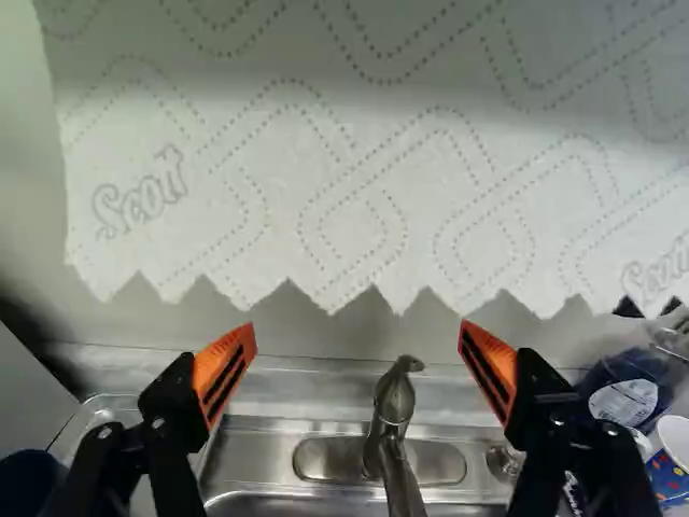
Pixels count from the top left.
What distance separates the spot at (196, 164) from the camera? Approximately 2.8 in.
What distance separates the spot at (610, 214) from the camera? Approximately 3.1 in.
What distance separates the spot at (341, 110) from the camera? Approximately 2.8 in.
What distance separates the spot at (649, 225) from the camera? Approximately 3.2 in.
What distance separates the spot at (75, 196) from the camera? Approximately 2.8 in.
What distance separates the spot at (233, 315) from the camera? Approximately 14.6 in.
